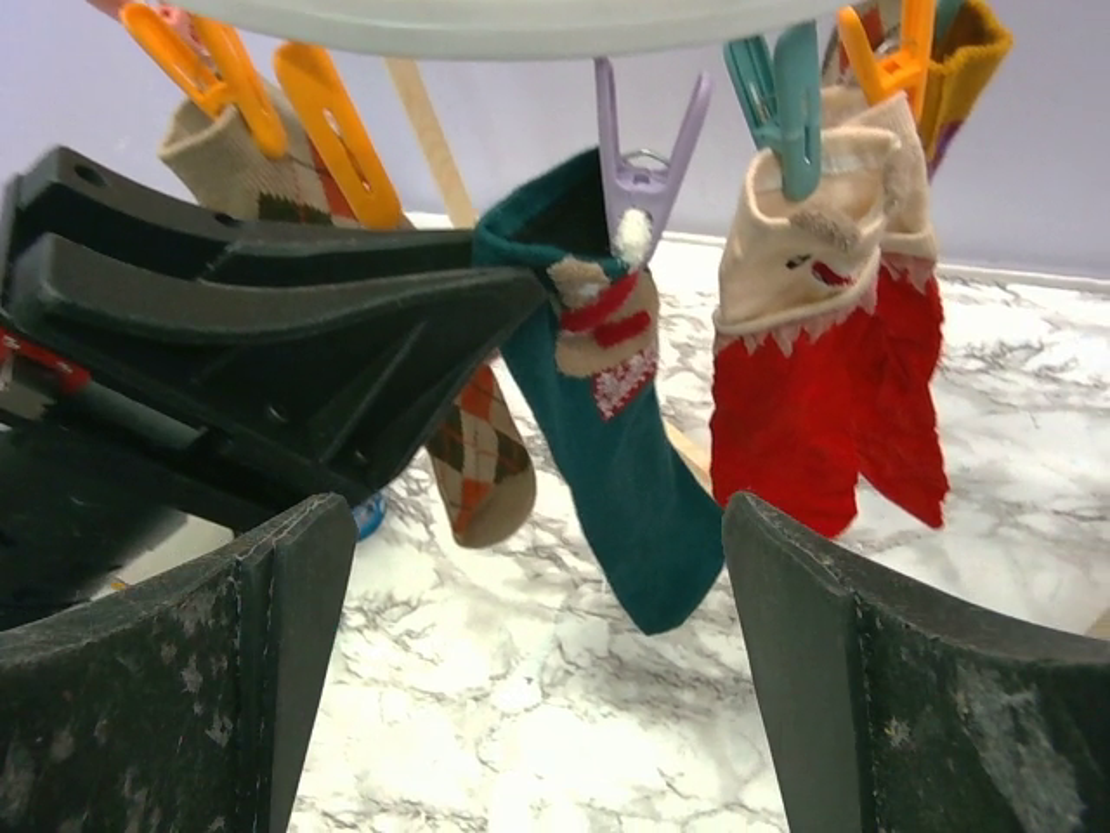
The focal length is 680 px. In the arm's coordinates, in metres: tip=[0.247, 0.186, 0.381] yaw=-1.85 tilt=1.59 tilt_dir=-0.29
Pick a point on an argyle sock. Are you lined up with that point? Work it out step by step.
Argyle sock: at (236, 183)
Where the gripper would land, going straight down: below the picture
Offset right in the picture ≈ -0.105 m
Offset up in the picture ≈ 0.142 m
Picture right, in the arm's axes = (cos(yaw), sin(yaw)) = (cos(-1.85), sin(-1.85)) = (-0.276, -0.961)
Picture up, in the arm's axes = (-sin(yaw), cos(yaw)) = (0.961, -0.276)
Move = offset right × picture right + offset up × picture up = -0.105 × (-0.276, -0.961) + 0.142 × (0.961, -0.276) = (0.165, 0.062) m
New position = tip + move = (0.247, 0.186) + (0.165, 0.062) = (0.412, 0.248) m
Distance to move = √(0.165² + 0.062²) = 0.176 m
Lined up (within 0.02 m)? 0.176 ≥ 0.02, so no
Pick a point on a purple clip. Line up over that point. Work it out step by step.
Purple clip: at (633, 186)
Where the gripper would land, going straight down: below the picture
Offset right in the picture ≈ 0.033 m
Offset up in the picture ≈ 0.099 m
Picture right, in the arm's axes = (cos(yaw), sin(yaw)) = (cos(-1.85), sin(-1.85)) = (-0.276, -0.961)
Picture up, in the arm's axes = (-sin(yaw), cos(yaw)) = (0.961, -0.276)
Move = offset right × picture right + offset up × picture up = 0.033 × (-0.276, -0.961) + 0.099 × (0.961, -0.276) = (0.086, -0.059) m
New position = tip + move = (0.247, 0.186) + (0.086, -0.059) = (0.333, 0.127) m
Distance to move = √(0.086² + (-0.059)²) = 0.104 m
Already lined up (within 0.02 m)? 0.104 ≥ 0.02, so no
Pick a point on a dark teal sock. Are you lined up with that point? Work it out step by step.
Dark teal sock: at (552, 209)
Where the gripper would land, going straight down: below the picture
Offset right in the picture ≈ 0.007 m
Offset up in the picture ≈ 0.102 m
Picture right, in the arm's axes = (cos(yaw), sin(yaw)) = (cos(-1.85), sin(-1.85)) = (-0.276, -0.961)
Picture up, in the arm's axes = (-sin(yaw), cos(yaw)) = (0.961, -0.276)
Move = offset right × picture right + offset up × picture up = 0.007 × (-0.276, -0.961) + 0.102 × (0.961, -0.276) = (0.096, -0.035) m
New position = tip + move = (0.247, 0.186) + (0.096, -0.035) = (0.343, 0.151) m
Distance to move = √(0.096² + (-0.035)²) = 0.102 m
Lined up (within 0.02 m)? 0.102 ≥ 0.02, so no
